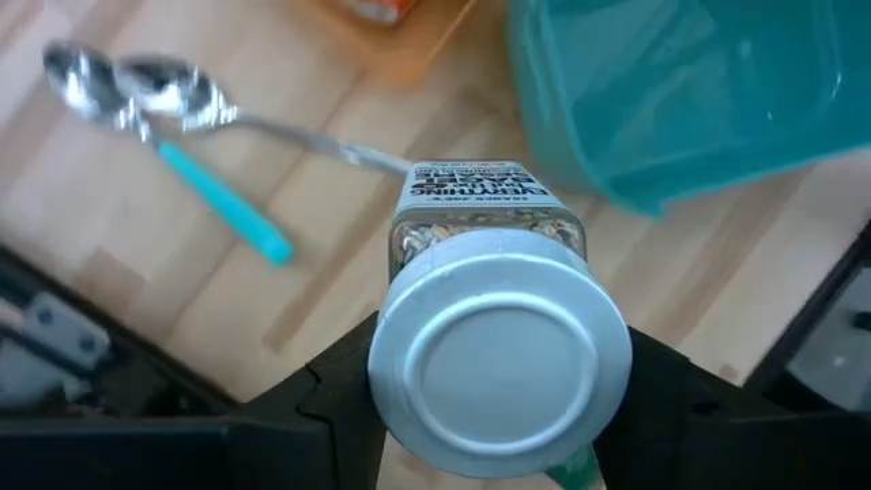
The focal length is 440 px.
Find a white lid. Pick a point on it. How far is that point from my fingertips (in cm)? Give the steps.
Where the fingertips would meet: pixel (480, 326), depth ~ 11.0 cm
White lid: pixel (500, 354), depth ~ 7.7 cm
Ahead = object depth - fingertip depth = 7.7 - 11.0 = -3.3 cm
Right of the fingertips ~ 0.1 cm
Down from the fingertips ~ -0.1 cm
Distance = sqrt(ahead**2 + right**2 + down**2) = sqrt((-3.3)**2 + 0.1**2 + (-0.1)**2) = 3.3 cm
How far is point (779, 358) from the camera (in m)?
0.345
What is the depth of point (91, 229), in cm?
30.2
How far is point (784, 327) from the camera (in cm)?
34.5
